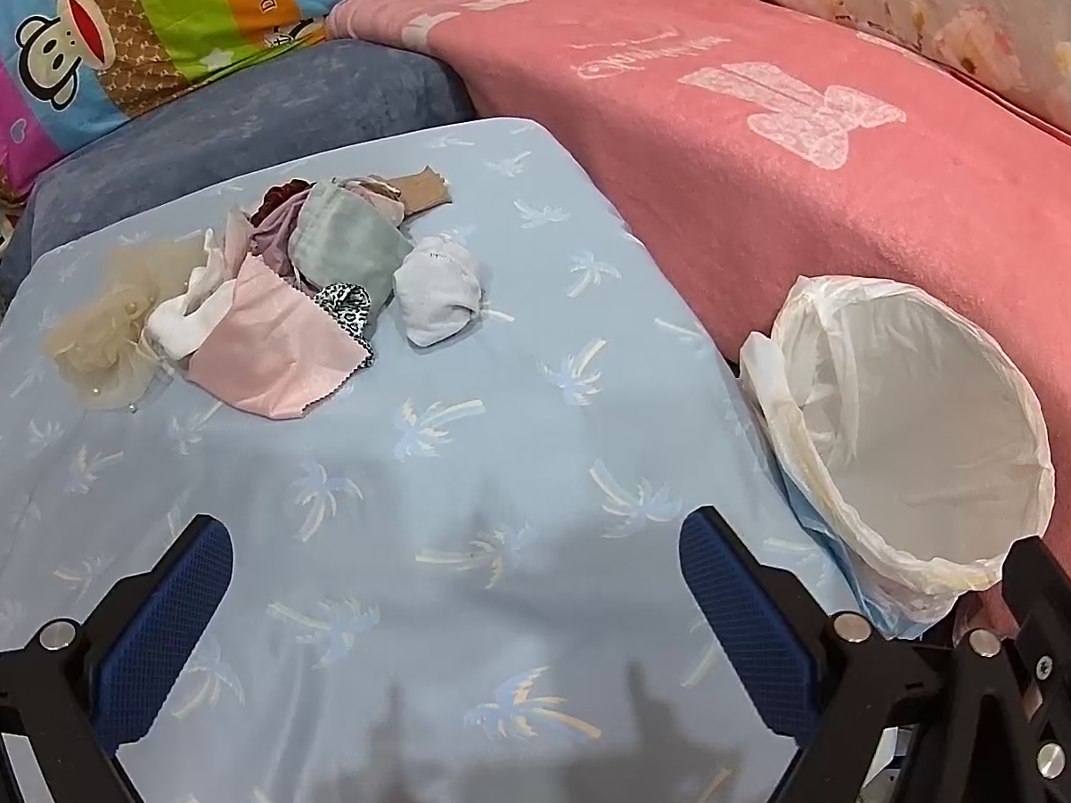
- Does dragging the light blue palm-tree cover @ (356, 488) leftward take it away from the middle of the image?
- yes
- Where would you grab the folded pale pink cloth @ (276, 355), its left or right side, to pull it out toward the nearest side edge of the image?
- left
